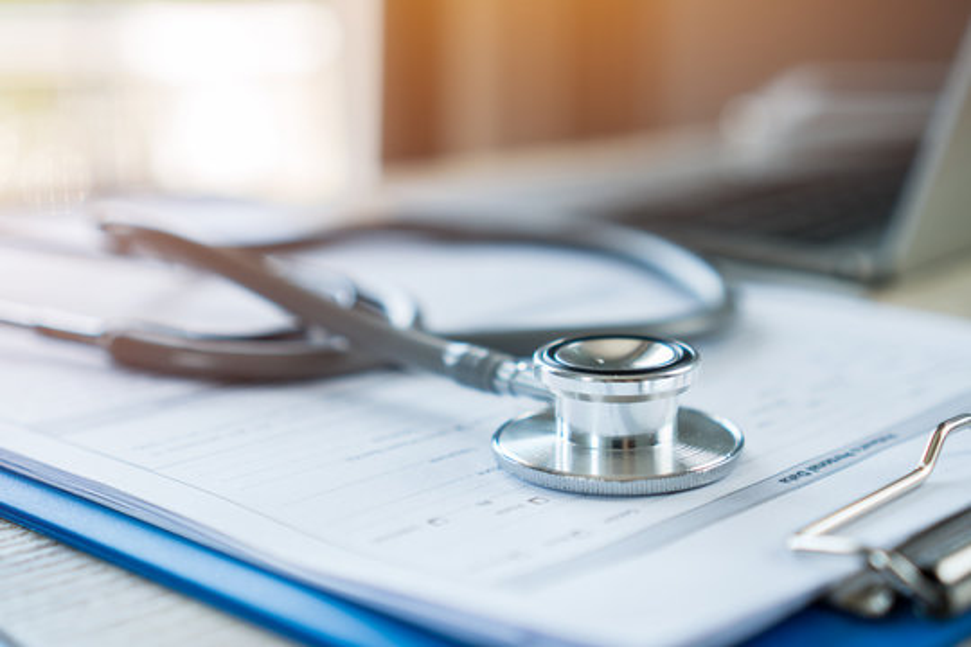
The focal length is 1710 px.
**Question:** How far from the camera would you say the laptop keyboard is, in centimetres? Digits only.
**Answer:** 71.3

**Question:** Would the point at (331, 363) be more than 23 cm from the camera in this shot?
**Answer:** Yep.

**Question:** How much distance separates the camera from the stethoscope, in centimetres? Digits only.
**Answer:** 37.3

